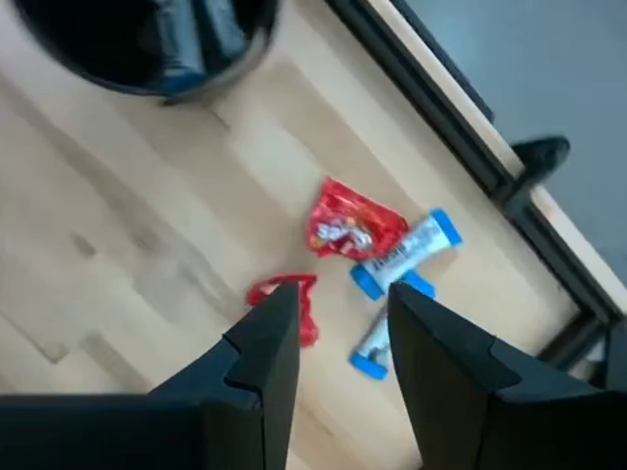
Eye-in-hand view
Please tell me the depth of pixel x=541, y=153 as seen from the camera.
354 millimeters
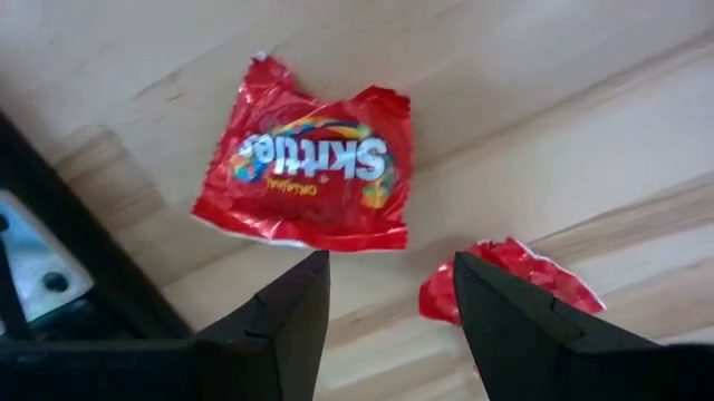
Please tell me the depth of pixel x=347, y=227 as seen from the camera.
132 millimeters
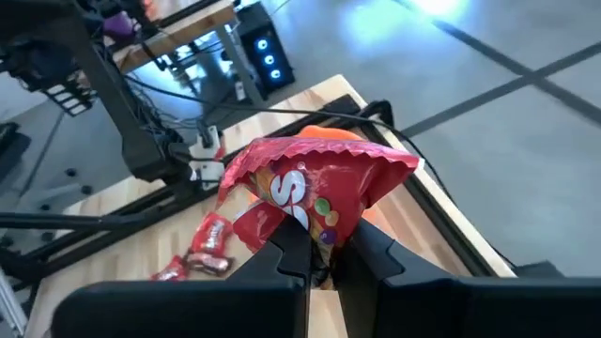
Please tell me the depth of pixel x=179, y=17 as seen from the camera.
1433 millimeters
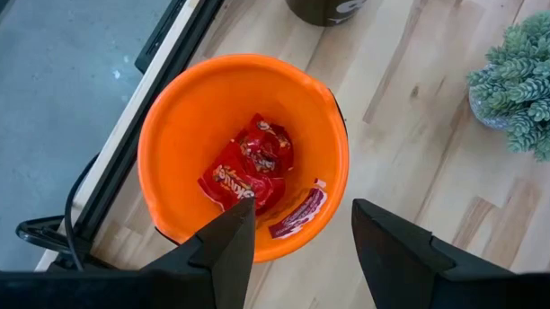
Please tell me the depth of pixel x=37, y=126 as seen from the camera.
1165 millimeters
